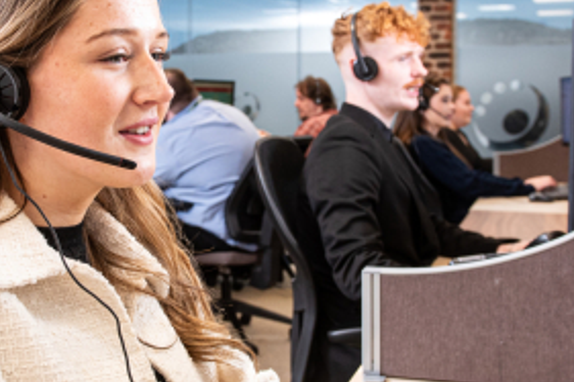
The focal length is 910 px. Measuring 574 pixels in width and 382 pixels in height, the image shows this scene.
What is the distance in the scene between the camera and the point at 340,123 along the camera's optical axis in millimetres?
2364

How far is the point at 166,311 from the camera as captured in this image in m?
1.04

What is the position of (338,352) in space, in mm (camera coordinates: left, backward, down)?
(-124, -2203, 394)

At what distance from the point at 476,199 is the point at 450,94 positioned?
6.24 ft

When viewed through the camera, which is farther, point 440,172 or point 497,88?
point 497,88

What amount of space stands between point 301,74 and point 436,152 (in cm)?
475

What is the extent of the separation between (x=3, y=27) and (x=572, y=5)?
7241mm

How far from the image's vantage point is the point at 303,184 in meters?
2.30

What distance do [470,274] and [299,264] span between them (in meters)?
0.95

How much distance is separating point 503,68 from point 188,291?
6.87 metres

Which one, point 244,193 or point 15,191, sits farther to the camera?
point 244,193

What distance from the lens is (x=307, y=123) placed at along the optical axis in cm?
597

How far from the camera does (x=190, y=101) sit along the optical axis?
13.9ft

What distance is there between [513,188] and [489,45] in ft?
12.8

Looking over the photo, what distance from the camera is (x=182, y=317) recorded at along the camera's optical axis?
104 centimetres

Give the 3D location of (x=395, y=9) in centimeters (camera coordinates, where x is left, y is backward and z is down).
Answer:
(-30, -261, -51)

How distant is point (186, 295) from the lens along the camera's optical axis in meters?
1.09

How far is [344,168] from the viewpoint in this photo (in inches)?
85.6

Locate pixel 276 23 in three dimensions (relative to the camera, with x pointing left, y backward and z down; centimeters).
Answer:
(10, -849, -153)

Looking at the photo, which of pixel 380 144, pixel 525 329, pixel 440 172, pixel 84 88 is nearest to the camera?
pixel 84 88

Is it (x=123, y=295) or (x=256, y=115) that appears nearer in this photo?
(x=123, y=295)

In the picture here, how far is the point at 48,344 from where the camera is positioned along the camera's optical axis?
2.64ft

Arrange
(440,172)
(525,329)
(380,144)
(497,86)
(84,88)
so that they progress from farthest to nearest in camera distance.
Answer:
(497,86) > (440,172) > (380,144) > (525,329) > (84,88)
